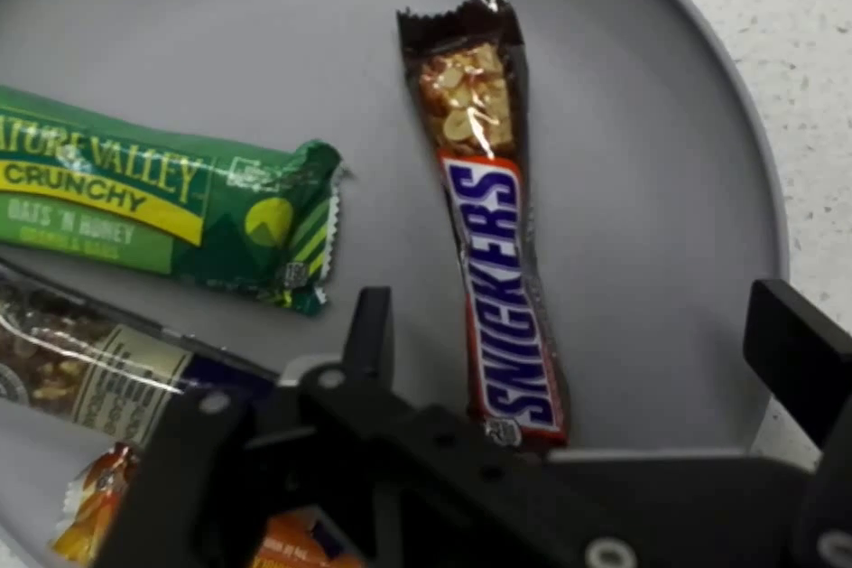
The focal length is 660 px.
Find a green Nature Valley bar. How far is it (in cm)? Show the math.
Position in the image: (88, 189)
Edges: (77, 255), (106, 117)
Apparent span = sqrt((106 - 77)^2 + (255 - 117)^2) = 141 px
Actual span: about 3.8 cm
Depth = focal length * actual span / apparent span = 660 * 3.8 / 141 = 17.8 cm
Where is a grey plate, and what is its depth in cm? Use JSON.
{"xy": [640, 125], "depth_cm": 19.3}
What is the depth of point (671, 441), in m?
0.215
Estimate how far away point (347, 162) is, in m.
0.198
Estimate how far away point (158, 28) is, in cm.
18.8
